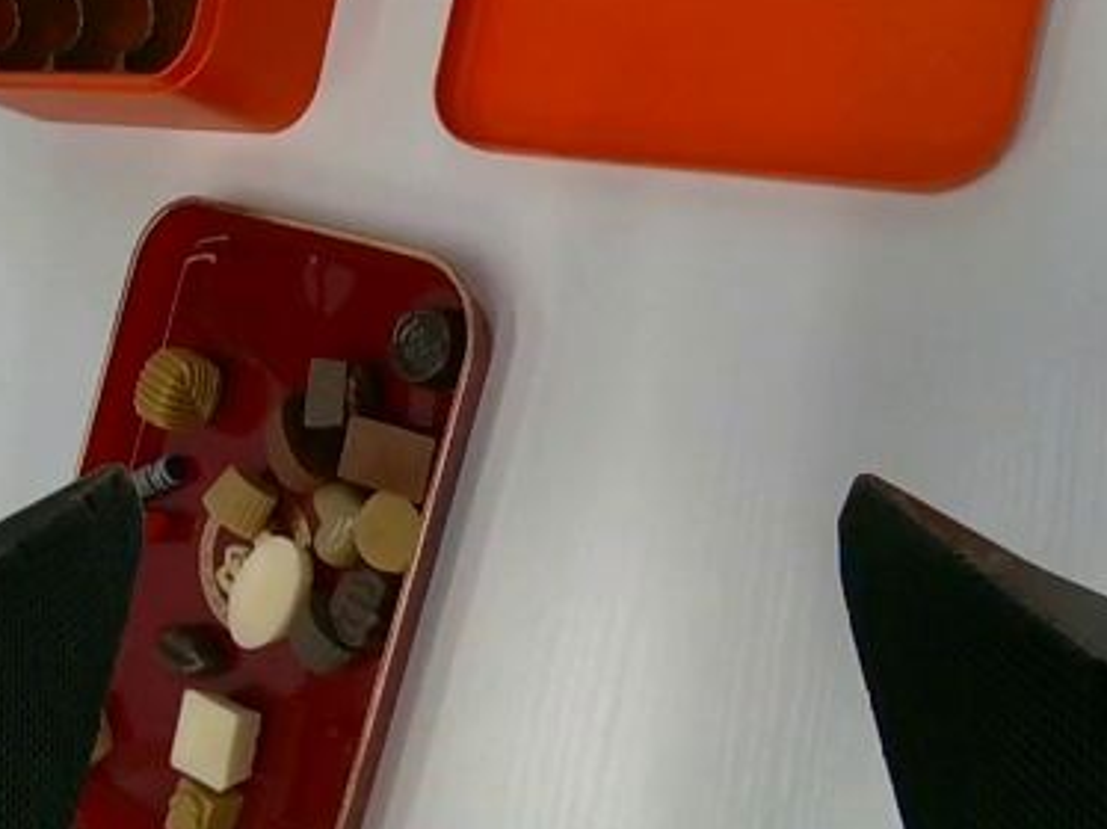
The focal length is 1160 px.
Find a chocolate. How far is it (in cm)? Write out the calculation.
Position in the image: (427, 341)
Edge pixels: (429, 312), (429, 386)
Apparent size = 386 - 312 = 74 px
Real size ~ 2.4 cm
Distance = focal length * real size / apparent size = 1160 * 2.4 / 74 = 37.6 cm
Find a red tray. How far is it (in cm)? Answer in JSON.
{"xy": [270, 297], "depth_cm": 42.7}
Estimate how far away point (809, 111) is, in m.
0.323
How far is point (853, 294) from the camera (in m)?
0.312
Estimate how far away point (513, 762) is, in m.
0.349
